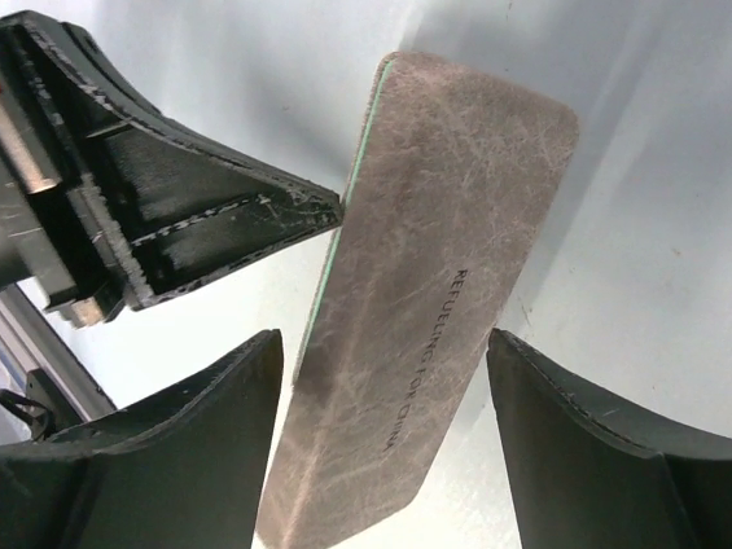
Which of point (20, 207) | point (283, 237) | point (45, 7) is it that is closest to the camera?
point (20, 207)

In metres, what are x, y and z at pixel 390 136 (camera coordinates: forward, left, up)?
(0.116, -0.006, 0.032)

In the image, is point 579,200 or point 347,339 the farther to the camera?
point 579,200

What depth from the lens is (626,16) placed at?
156 millimetres

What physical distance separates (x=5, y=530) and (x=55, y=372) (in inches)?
18.91

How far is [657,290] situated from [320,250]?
0.149 metres

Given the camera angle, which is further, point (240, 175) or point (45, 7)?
point (45, 7)

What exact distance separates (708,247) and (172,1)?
0.294 m

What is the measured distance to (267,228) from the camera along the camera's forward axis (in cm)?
20.3

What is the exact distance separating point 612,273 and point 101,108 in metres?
0.180

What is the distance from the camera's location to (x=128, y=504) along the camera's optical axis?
0.209ft

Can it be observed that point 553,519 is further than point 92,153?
No

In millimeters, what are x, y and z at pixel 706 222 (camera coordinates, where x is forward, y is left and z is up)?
(150, -104, 16)

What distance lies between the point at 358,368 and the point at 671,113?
0.123m

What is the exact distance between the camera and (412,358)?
150 millimetres

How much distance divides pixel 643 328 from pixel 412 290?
0.087m

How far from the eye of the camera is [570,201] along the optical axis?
173 mm

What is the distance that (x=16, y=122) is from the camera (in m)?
0.156

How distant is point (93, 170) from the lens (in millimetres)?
174

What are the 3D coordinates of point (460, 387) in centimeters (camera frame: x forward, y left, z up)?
(17.6, -3.3, -4.0)

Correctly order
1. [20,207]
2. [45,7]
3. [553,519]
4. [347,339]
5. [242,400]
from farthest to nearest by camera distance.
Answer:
[45,7] → [20,207] → [347,339] → [242,400] → [553,519]

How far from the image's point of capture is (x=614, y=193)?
164 millimetres

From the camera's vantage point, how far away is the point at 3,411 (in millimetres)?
556
